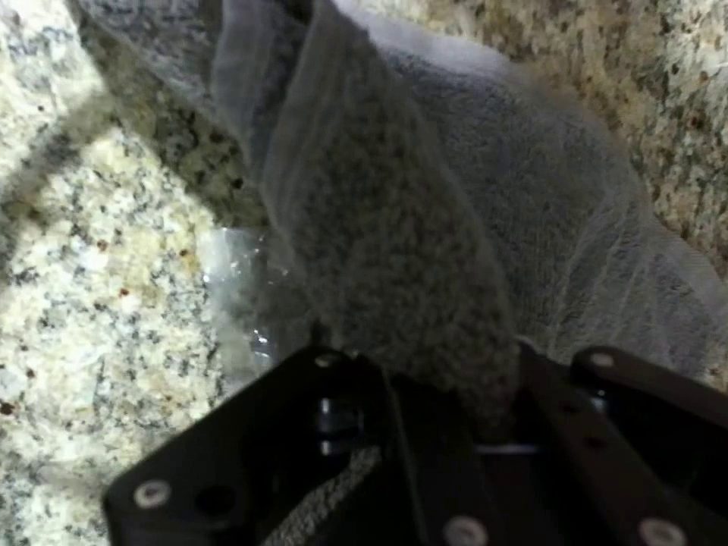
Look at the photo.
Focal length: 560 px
What distance separates pixel (98, 396) from the camera (m)? Leave out the unit. -> 0.219
What distance separates pixel (26, 201) from the camera (m)? Leave out the unit. -> 0.198
What distance separates pixel (475, 507) from the camera (m)? Leave out the unit. -> 0.074
